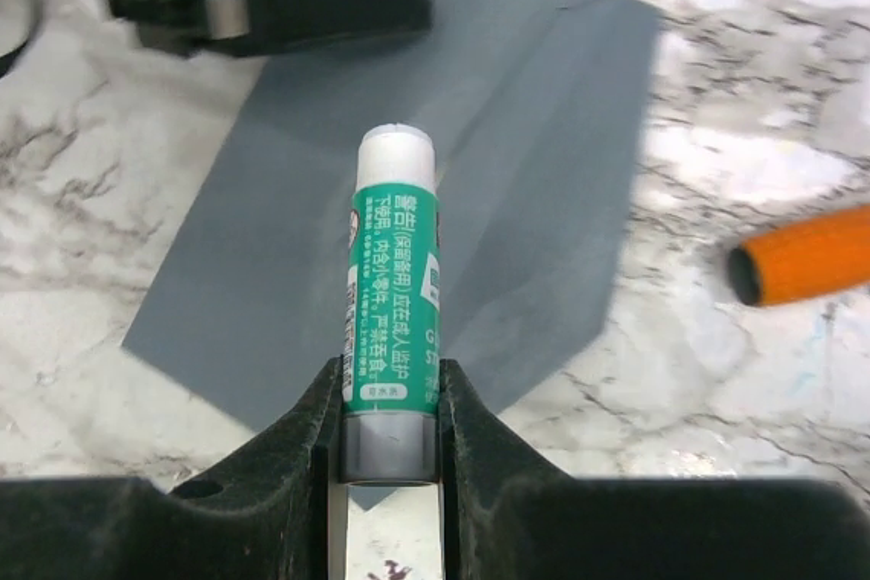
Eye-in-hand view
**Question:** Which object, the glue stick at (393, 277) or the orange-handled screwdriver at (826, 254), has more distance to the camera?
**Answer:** orange-handled screwdriver

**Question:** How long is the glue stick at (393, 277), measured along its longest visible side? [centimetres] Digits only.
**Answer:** 7.9

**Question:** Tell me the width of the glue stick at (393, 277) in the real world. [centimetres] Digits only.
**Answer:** 2.0

